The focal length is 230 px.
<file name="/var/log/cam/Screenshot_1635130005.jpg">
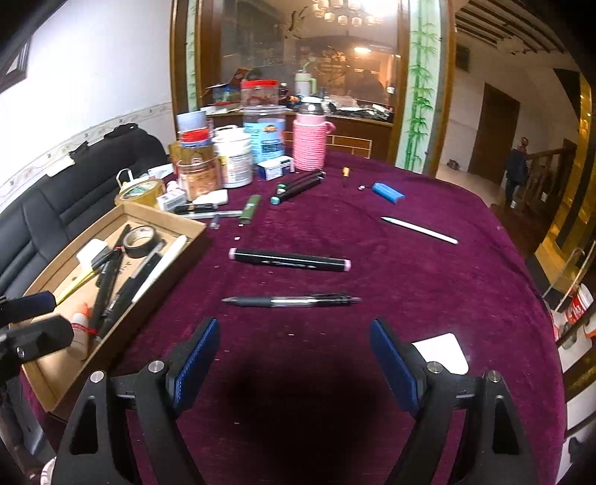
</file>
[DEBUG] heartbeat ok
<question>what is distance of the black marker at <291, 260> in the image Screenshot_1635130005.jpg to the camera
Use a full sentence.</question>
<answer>The black marker at <291, 260> in the image Screenshot_1635130005.jpg is at a depth of 0.273 m.</answer>
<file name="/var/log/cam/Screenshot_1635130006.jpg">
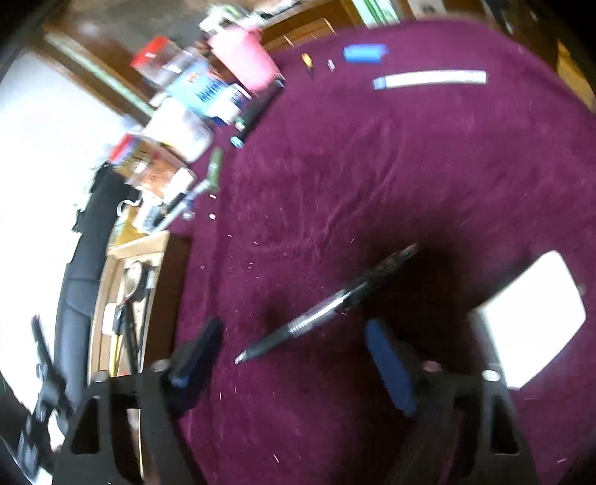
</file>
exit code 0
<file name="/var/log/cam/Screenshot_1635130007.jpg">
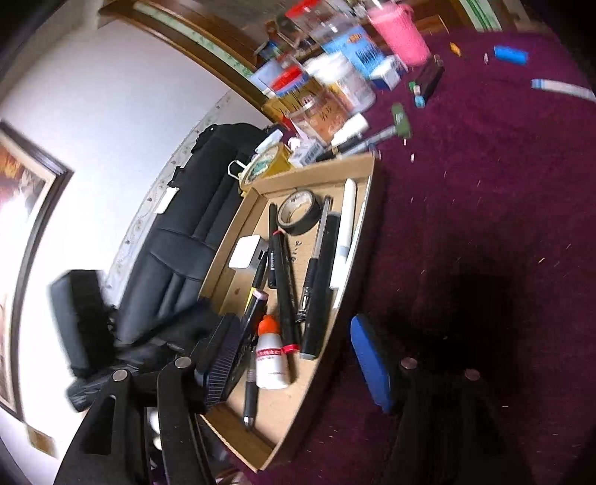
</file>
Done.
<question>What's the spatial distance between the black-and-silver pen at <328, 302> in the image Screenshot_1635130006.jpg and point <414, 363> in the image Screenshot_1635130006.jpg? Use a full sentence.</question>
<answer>The straight-line distance between the black-and-silver pen at <328, 302> in the image Screenshot_1635130006.jpg and point <414, 363> in the image Screenshot_1635130006.jpg is 0.077 m.</answer>
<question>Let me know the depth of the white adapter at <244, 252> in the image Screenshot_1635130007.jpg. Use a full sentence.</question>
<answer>Along the camera's viewing axis, the white adapter at <244, 252> in the image Screenshot_1635130007.jpg is 0.285 m out.</answer>
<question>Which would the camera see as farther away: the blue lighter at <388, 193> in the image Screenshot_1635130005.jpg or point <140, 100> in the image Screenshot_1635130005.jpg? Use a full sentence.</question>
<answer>Checking the blue lighter at <388, 193> in the image Screenshot_1635130005.jpg against point <140, 100> in the image Screenshot_1635130005.jpg, the farther from the camera turns out to be point <140, 100> in the image Screenshot_1635130005.jpg.</answer>
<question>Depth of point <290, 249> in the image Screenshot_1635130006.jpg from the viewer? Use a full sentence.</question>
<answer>Measured from the camera, point <290, 249> in the image Screenshot_1635130006.jpg is 0.177 m away.</answer>
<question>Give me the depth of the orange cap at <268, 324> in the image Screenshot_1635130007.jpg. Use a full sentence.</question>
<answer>In camera coordinates, the orange cap at <268, 324> in the image Screenshot_1635130007.jpg has a depth of 0.206 m.</answer>
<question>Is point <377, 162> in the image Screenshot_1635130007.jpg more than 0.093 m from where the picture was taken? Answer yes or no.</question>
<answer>Yes</answer>
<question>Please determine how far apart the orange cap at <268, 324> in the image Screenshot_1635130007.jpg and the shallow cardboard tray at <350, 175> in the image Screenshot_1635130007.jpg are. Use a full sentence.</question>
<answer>Taking depth into account, the orange cap at <268, 324> in the image Screenshot_1635130007.jpg and the shallow cardboard tray at <350, 175> in the image Screenshot_1635130007.jpg are 0.174 m apart.</answer>
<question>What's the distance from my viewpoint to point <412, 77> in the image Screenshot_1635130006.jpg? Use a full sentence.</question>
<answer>The z-distance from the camera to point <412, 77> in the image Screenshot_1635130006.jpg is 0.178 m.</answer>
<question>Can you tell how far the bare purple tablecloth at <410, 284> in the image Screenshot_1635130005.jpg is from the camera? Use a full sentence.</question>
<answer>The depth of the bare purple tablecloth at <410, 284> in the image Screenshot_1635130005.jpg is 0.263 m.</answer>
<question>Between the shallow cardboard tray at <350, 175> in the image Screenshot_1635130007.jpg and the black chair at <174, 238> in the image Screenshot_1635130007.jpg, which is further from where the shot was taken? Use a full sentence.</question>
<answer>Of the black chair at <174, 238> in the image Screenshot_1635130007.jpg and the shallow cardboard tray at <350, 175> in the image Screenshot_1635130007.jpg, the camera is farther from the black chair.</answer>
